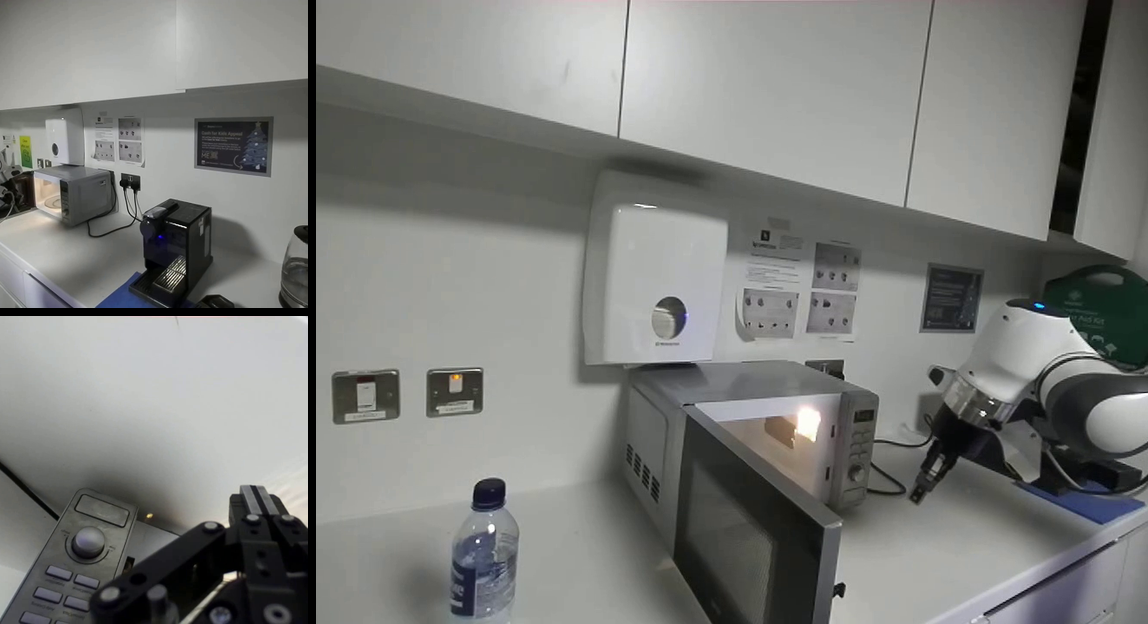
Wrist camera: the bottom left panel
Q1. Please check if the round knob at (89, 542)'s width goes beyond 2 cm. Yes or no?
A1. yes

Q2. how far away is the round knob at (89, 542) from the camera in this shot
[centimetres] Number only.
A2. 30.2

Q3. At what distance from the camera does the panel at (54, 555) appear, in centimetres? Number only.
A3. 29.0

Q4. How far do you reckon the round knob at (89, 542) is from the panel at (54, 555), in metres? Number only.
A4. 0.034

